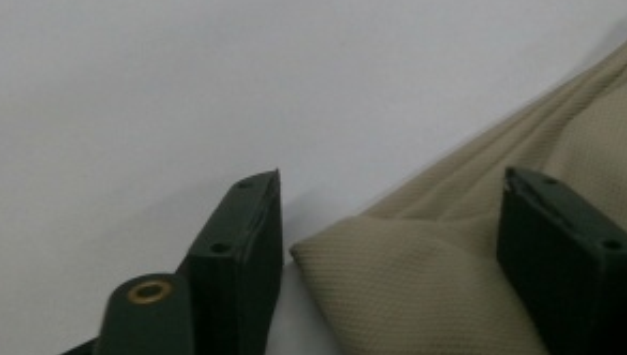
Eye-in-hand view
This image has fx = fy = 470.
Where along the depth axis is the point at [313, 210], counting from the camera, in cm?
11.5 centimeters.
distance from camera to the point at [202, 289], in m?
0.068 meters.
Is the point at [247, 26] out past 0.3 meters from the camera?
No.
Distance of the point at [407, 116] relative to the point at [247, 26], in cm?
5.4 centimeters.
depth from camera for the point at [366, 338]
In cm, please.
8.3 centimeters.
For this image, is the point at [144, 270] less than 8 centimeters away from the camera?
No.
